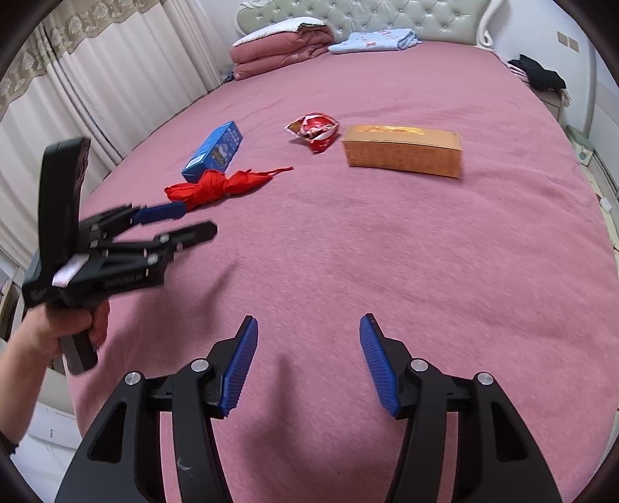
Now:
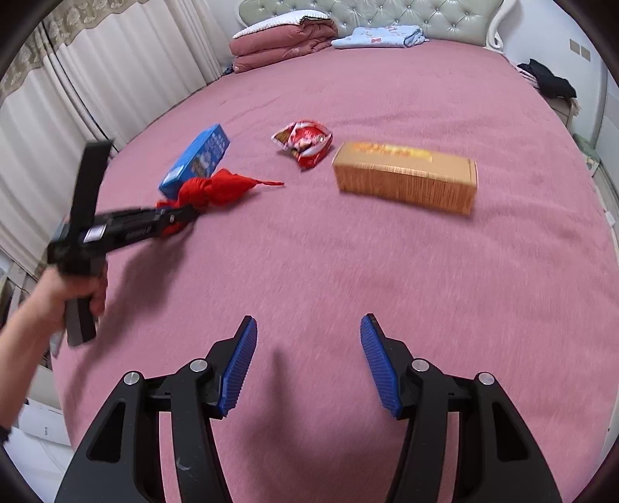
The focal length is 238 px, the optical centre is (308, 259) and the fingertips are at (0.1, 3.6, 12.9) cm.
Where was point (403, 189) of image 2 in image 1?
[402, 158]
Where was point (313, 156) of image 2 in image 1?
[324, 140]
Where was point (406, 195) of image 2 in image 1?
[405, 164]
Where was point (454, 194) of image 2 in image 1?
[444, 160]
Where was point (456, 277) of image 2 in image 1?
[451, 221]
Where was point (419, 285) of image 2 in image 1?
[420, 227]
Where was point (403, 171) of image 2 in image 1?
[400, 143]
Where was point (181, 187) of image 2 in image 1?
[201, 176]
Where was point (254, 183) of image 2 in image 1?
[266, 173]
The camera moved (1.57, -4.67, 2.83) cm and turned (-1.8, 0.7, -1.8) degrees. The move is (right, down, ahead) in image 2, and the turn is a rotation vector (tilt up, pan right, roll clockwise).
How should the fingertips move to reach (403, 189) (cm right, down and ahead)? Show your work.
Same point in image 1: (402, 158)
Lens distortion: too large to triangulate
Estimated depth ~ 18.2 cm
Right of the camera ~ 8.0 cm
Down from the camera ~ -5.9 cm
Offset = (right, down, depth) - fingertips = (8.0, -5.9, 18.2) - (0.1, 3.6, 12.9) = (7.9, -9.5, 5.3) cm
Between the fingers? no
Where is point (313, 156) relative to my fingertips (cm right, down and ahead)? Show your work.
Same point in image 1: (324, 140)
Lens distortion: too large to triangulate
Estimated depth ~ 25.3 cm
Right of the camera ~ 0.6 cm
Down from the camera ~ -11.8 cm
Offset = (right, down, depth) - fingertips = (0.6, -11.8, 25.3) - (0.1, 3.6, 12.9) = (0.5, -15.4, 12.4) cm
Between the fingers? no
